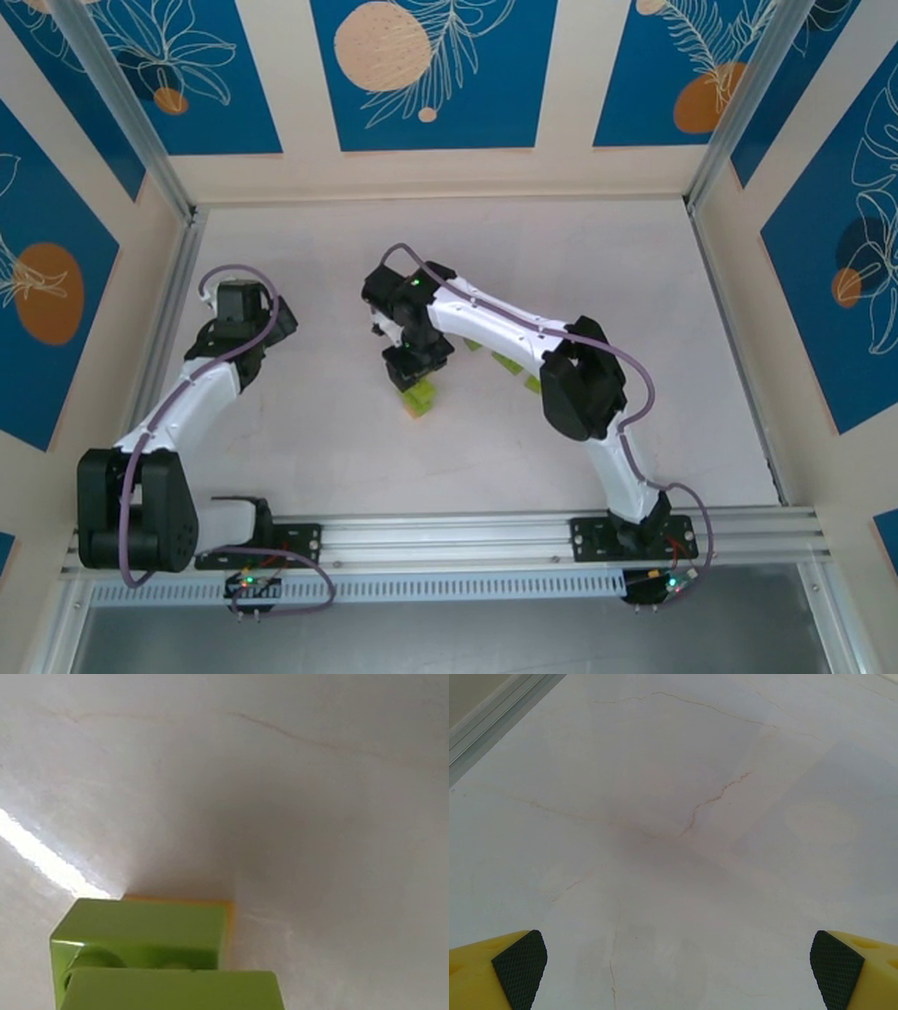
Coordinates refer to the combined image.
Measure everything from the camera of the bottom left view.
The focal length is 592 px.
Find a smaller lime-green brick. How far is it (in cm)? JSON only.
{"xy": [138, 940], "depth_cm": 11.5}
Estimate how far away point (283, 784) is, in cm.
14.6
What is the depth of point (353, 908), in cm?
15.6
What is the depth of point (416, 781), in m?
0.141
